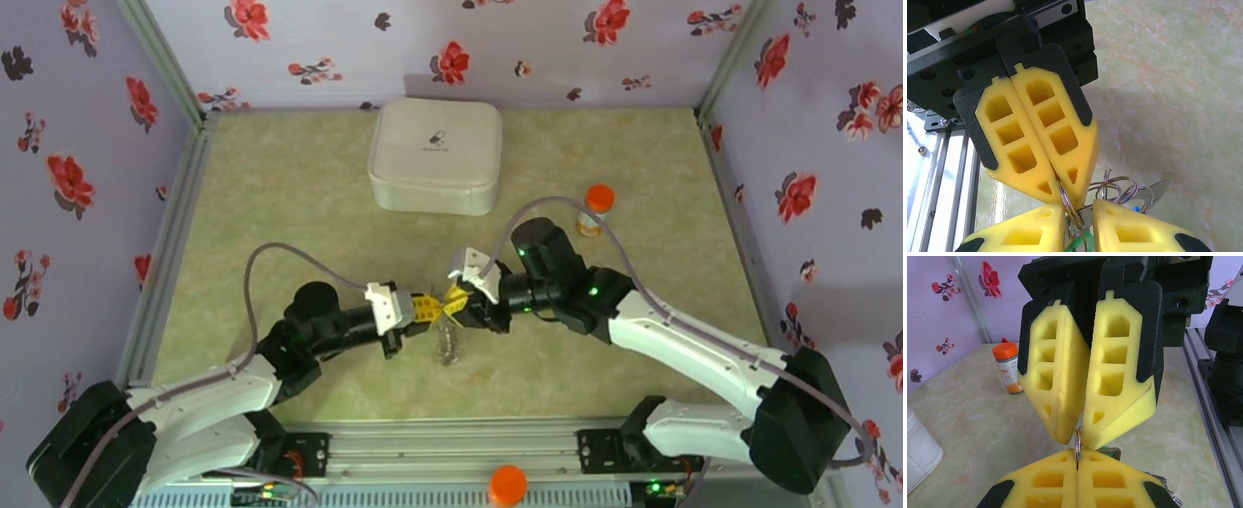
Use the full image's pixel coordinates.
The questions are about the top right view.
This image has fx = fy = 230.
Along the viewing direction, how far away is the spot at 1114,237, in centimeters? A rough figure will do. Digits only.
6
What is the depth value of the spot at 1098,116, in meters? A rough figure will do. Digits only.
0.35
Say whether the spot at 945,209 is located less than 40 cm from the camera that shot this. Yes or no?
Yes
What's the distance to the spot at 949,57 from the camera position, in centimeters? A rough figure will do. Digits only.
10
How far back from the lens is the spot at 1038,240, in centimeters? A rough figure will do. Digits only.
7
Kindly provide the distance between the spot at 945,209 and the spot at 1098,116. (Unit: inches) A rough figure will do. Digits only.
9
